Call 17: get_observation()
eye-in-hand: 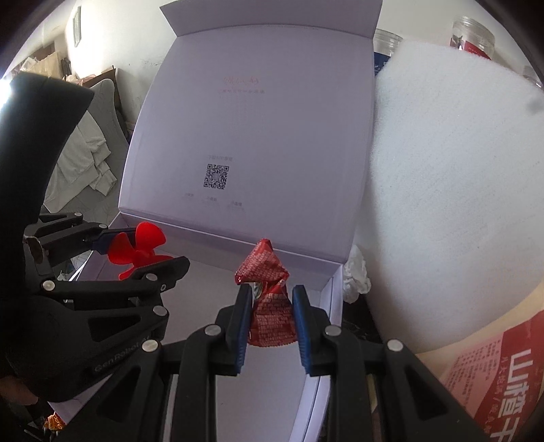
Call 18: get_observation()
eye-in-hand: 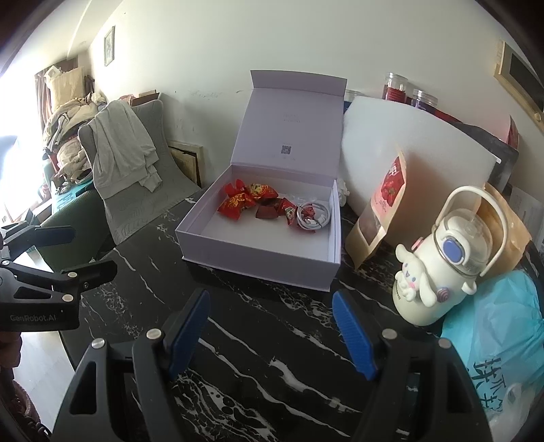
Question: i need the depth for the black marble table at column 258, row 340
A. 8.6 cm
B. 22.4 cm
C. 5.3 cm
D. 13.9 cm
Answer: B

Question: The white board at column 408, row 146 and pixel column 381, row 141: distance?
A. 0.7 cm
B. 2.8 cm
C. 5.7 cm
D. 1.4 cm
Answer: C

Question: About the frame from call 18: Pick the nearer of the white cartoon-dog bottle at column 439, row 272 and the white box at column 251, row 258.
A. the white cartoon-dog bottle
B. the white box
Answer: A

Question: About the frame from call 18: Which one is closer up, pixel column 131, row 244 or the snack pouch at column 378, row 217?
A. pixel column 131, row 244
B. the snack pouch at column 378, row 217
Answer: B

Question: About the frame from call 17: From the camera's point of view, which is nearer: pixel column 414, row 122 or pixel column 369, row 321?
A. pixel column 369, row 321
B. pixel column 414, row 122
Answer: B

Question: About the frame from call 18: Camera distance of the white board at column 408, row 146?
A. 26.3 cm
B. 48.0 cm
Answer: A

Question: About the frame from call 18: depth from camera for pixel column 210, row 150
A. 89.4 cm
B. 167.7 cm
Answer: A

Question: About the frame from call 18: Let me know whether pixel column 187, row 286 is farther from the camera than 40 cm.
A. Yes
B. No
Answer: B

